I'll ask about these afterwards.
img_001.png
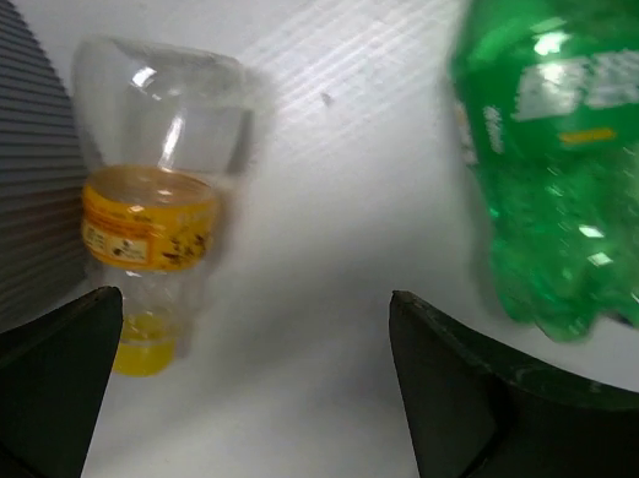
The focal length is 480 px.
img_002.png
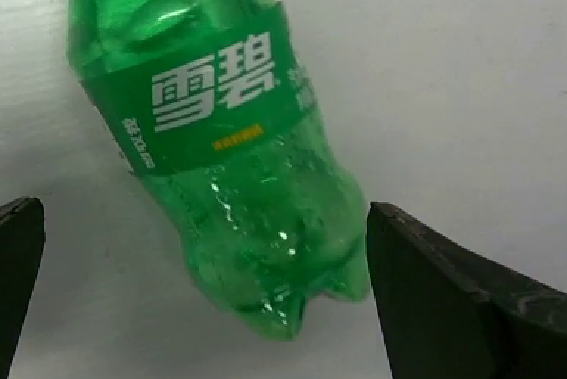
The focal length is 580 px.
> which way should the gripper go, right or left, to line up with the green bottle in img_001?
Right
